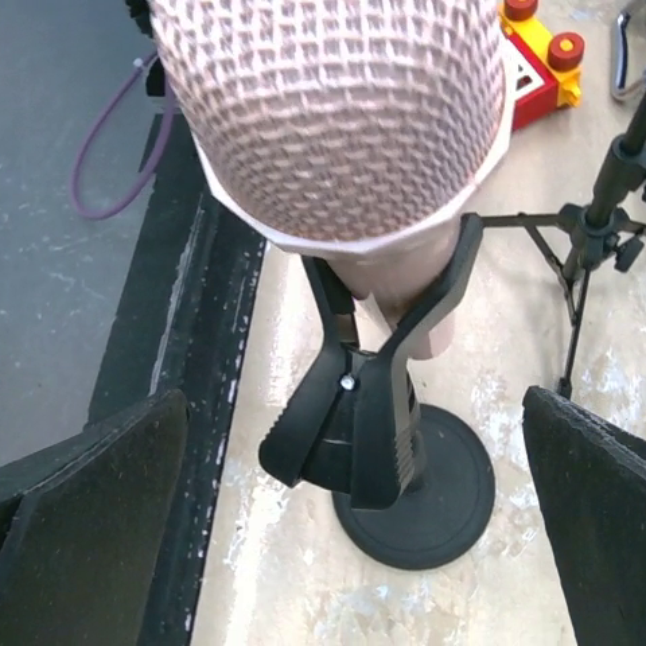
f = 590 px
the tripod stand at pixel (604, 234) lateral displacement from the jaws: Right by 0.15 metres.
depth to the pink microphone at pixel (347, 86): 0.07 metres.
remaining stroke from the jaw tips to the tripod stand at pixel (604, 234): 0.20 metres.
